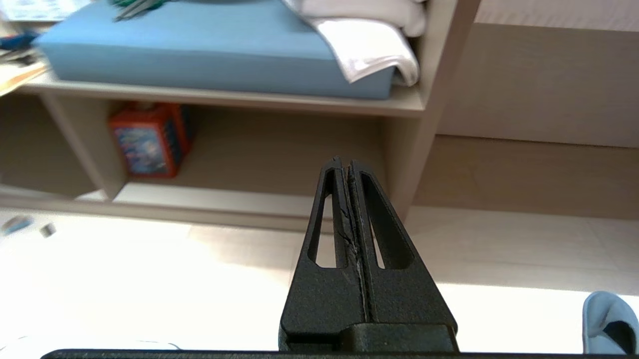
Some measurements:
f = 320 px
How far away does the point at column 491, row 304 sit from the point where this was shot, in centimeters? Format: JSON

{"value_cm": 80.4}

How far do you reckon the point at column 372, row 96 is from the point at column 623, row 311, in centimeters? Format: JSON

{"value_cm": 77.5}

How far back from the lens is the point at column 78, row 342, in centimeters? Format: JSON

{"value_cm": 69.7}

